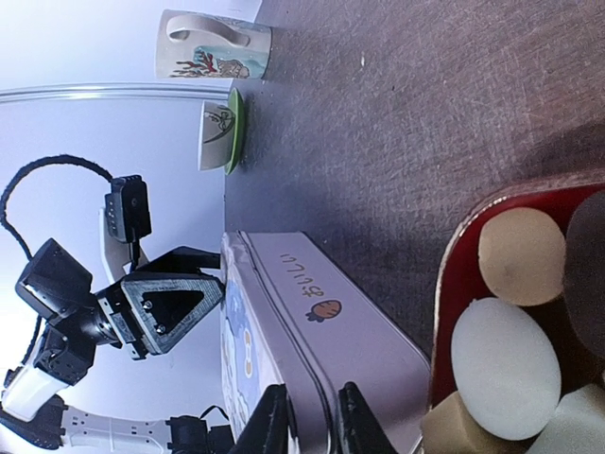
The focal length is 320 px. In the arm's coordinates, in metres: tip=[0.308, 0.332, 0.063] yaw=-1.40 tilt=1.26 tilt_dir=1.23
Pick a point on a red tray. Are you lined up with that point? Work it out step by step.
Red tray: at (558, 196)
Going straight down, the gripper lands at: (315, 396)
Gap right in the image ≈ 0.058 m
Gap up in the image ≈ 0.056 m
Image right, in the arm's axes = (cos(yaw), sin(yaw)) = (cos(-1.40), sin(-1.40)) = (0.170, -0.985)
Image up, in the arm's axes = (-sin(yaw), cos(yaw)) = (0.985, 0.170)
Move = gap right × image right + gap up × image up = 0.058 × (0.170, -0.985) + 0.056 × (0.985, 0.170) = (0.065, -0.048) m
New position = tip + move = (0.308, 0.332) + (0.065, -0.048) = (0.373, 0.284) m
Distance to move = √(0.065² + (-0.048)²) = 0.081 m
Lined up (within 0.02 m)? 0.081 ≥ 0.02, so no
